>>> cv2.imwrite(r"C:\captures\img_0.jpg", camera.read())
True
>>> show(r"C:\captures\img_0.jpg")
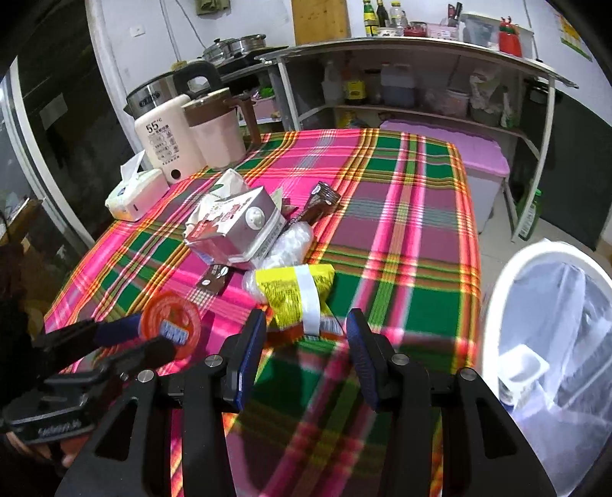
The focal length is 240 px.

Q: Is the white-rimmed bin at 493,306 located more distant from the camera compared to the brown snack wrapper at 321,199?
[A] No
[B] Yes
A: [A]
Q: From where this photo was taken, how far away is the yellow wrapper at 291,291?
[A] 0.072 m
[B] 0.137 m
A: [B]
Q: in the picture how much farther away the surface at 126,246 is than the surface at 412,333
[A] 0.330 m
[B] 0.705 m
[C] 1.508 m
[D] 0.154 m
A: [D]
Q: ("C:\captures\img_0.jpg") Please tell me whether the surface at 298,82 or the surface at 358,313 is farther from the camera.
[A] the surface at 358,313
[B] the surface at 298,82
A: [B]
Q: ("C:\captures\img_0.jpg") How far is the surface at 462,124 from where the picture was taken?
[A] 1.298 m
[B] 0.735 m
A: [B]
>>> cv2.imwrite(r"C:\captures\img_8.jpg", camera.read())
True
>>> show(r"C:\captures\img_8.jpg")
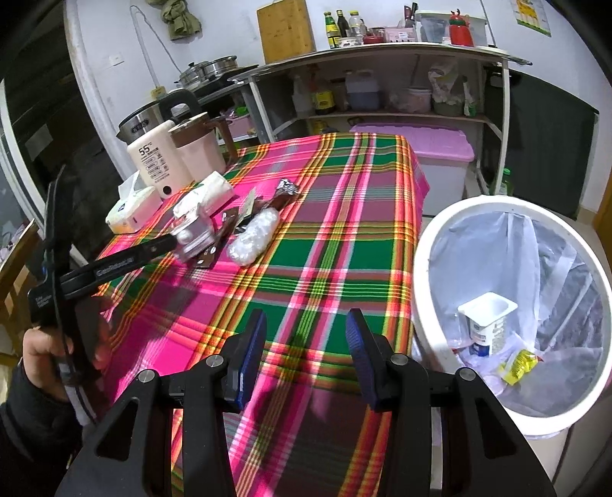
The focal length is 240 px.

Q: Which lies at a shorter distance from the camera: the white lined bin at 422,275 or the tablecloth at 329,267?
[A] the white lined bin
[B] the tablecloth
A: [A]
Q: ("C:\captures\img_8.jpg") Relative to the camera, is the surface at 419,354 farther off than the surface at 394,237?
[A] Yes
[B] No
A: [B]
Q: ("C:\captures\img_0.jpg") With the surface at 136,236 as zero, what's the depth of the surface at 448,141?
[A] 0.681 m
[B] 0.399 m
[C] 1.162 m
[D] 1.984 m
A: [B]
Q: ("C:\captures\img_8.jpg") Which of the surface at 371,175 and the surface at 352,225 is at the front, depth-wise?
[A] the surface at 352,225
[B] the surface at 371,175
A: [A]
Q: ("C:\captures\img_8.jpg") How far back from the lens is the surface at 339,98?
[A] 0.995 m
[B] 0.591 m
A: [A]
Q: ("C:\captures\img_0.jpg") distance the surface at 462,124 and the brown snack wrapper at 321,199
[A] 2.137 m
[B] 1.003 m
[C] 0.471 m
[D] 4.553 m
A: [B]
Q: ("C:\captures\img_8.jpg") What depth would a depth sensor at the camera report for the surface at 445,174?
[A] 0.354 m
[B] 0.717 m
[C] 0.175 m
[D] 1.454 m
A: [B]
